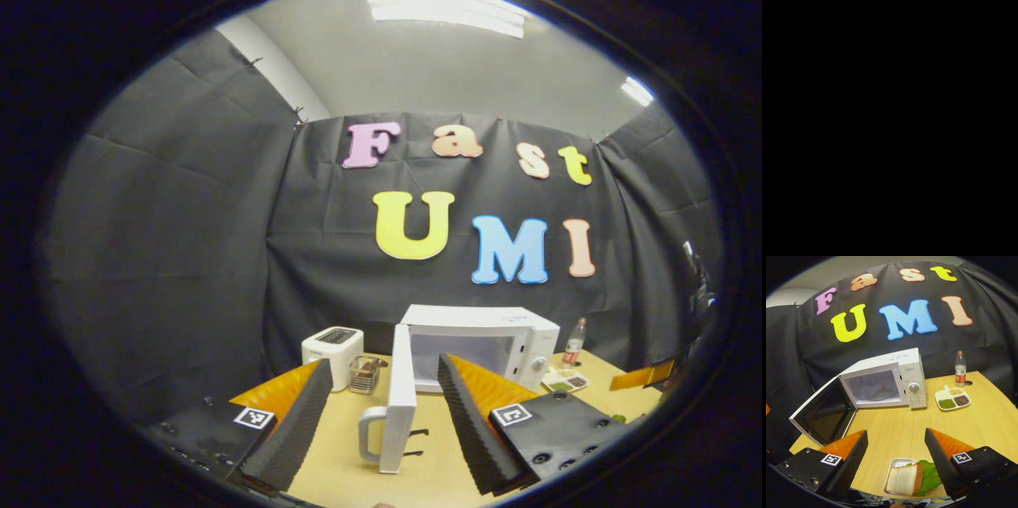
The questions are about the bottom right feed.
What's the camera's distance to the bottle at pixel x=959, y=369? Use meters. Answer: 0.508 m
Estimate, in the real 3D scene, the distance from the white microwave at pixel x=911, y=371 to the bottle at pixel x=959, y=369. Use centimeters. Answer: 30.2 cm
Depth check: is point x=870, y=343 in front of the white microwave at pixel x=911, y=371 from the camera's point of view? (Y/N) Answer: N
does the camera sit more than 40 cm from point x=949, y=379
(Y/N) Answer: Y
